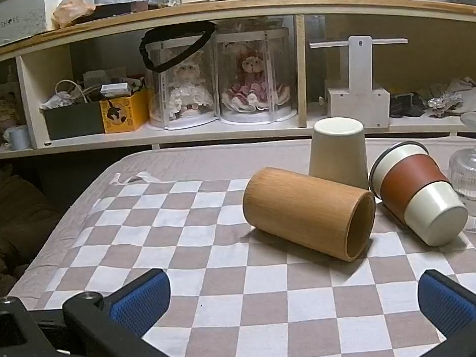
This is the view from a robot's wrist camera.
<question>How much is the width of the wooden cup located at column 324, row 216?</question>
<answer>Approximately 0.067 m.</answer>
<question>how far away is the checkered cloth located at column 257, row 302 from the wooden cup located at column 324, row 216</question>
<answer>Approximately 0.099 m.</answer>
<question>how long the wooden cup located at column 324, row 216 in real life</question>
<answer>Approximately 0.138 m.</answer>
